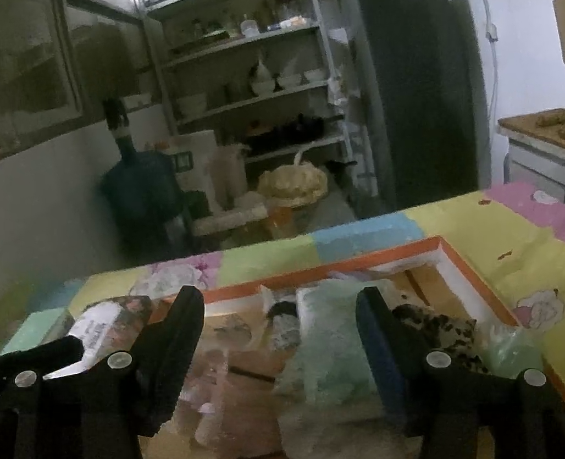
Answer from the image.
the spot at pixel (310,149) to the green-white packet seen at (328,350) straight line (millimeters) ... 1984
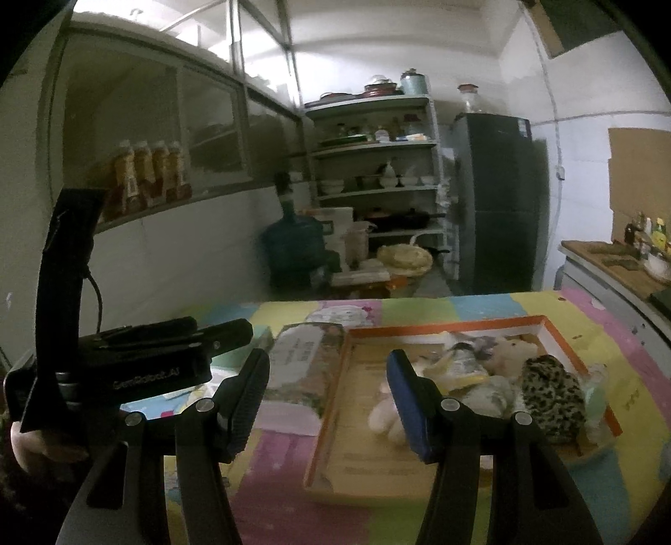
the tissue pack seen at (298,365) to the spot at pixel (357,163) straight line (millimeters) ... 2104
